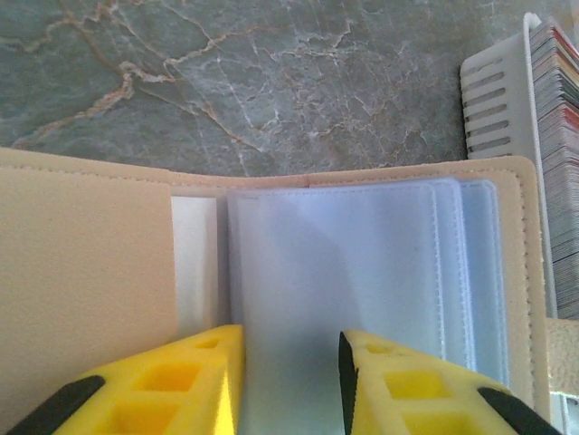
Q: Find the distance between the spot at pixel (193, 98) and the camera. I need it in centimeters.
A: Measured from the camera, the spot at pixel (193, 98) is 10.3 cm away.
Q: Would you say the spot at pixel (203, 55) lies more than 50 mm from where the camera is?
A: yes
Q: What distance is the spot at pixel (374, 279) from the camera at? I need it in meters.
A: The spot at pixel (374, 279) is at a depth of 0.093 m.
